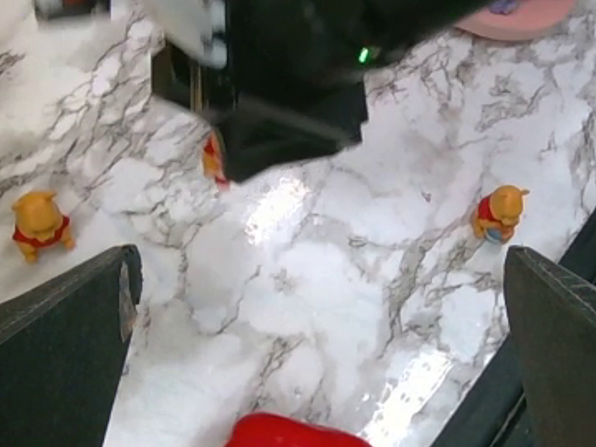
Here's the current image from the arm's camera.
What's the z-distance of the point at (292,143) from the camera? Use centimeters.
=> Depth: 30 cm.
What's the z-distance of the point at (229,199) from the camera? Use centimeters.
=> Depth: 45 cm.
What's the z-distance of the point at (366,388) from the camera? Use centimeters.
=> Depth: 42 cm.
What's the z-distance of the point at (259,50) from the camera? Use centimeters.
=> Depth: 25 cm.
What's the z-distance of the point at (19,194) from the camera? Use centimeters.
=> Depth: 42 cm.
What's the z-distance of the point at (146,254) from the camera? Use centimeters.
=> Depth: 42 cm.
